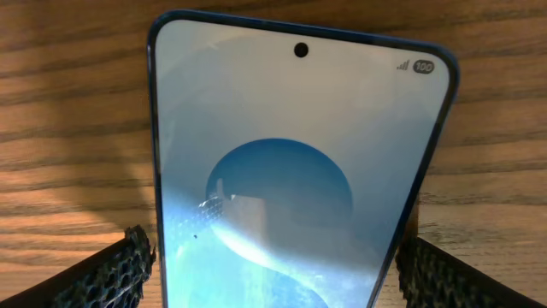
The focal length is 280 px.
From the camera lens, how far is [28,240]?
0.111 meters

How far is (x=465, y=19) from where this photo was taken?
6.8 centimetres

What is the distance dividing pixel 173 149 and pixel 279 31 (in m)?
0.044

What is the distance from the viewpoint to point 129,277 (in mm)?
89

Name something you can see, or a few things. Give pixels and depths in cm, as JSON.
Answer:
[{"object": "phone", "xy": [283, 154], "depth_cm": 7.9}]

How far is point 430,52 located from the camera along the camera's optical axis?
0.069 metres

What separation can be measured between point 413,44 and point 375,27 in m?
0.010

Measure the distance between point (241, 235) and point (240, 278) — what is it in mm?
19

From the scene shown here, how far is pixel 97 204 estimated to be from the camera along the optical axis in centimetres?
10.0

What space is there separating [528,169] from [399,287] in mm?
57

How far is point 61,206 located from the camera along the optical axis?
10.2 centimetres

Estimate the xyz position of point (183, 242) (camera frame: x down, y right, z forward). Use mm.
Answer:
(30, -32, 94)

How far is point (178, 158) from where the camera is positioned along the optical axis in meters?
0.082

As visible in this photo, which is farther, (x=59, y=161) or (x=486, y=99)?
(x=59, y=161)

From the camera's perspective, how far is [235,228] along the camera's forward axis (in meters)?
0.090

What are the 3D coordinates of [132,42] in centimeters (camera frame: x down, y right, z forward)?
(-3.1, -4.0, 7.7)

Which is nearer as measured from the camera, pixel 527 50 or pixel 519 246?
pixel 527 50
